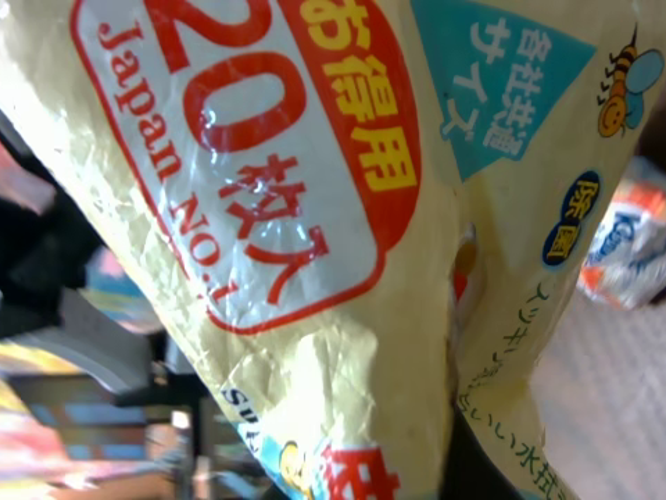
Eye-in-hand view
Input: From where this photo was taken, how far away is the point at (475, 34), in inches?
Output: 2.7in
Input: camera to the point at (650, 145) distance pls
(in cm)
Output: 17.0cm
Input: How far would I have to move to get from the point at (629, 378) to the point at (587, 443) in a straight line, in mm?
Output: 39mm
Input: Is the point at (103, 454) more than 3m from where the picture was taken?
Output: no
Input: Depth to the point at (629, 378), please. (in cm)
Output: 17.7cm
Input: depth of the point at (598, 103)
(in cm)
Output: 7.8cm
